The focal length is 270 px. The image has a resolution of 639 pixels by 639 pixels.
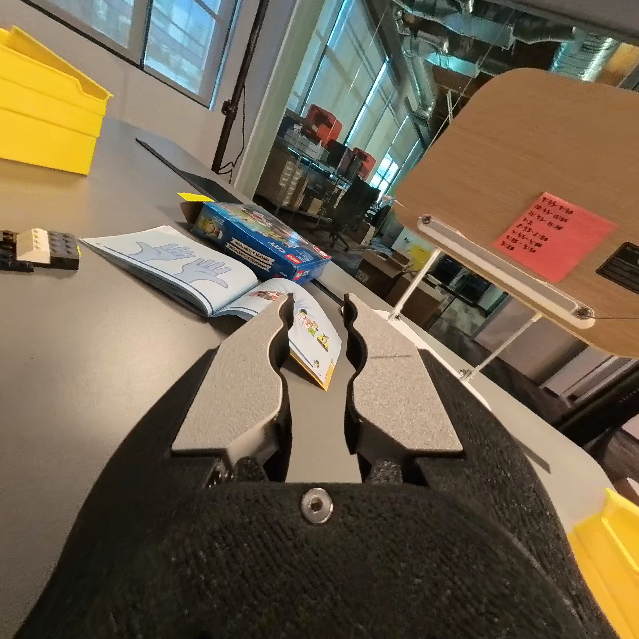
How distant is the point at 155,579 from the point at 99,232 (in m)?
0.321

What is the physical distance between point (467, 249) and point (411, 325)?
0.739ft

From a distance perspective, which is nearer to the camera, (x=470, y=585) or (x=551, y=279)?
(x=470, y=585)

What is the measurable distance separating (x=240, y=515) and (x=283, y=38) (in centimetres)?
381.5

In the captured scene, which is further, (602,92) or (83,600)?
(602,92)

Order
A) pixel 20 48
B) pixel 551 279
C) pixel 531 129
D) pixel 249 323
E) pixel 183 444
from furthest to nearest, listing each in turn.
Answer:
pixel 20 48, pixel 531 129, pixel 551 279, pixel 249 323, pixel 183 444

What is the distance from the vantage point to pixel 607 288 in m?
0.270

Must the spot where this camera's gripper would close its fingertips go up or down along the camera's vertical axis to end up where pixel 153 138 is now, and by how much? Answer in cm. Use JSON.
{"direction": "up", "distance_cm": 44.6}

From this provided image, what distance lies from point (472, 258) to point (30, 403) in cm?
39.1

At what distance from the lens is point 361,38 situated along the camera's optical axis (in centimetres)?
389.5

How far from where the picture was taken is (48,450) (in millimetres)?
120

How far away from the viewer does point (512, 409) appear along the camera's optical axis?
436 mm

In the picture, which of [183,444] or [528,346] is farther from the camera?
[528,346]

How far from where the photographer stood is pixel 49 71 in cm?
26.1

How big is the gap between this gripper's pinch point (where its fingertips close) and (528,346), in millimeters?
4169

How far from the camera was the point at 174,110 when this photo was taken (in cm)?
267.2

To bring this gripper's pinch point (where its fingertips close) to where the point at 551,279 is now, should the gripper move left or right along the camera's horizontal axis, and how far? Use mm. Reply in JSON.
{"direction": "right", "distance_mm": 253}

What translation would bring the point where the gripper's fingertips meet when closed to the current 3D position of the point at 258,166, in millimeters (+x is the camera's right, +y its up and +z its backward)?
(-766, 1911, -3228)

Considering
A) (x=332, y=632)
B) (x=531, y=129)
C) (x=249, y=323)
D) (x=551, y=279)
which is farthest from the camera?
(x=531, y=129)

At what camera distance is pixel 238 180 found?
3362mm

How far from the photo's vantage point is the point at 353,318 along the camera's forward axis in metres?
0.116

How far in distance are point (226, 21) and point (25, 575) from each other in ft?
13.140

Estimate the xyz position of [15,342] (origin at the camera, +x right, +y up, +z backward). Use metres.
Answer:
(-0.168, -0.013, -0.148)

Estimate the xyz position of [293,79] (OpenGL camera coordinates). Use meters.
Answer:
(-0.286, 2.669, -2.976)

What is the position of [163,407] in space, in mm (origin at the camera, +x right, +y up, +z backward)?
(-43, -24, -74)

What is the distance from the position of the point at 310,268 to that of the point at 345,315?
0.874ft

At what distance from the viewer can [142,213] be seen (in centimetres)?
34.2
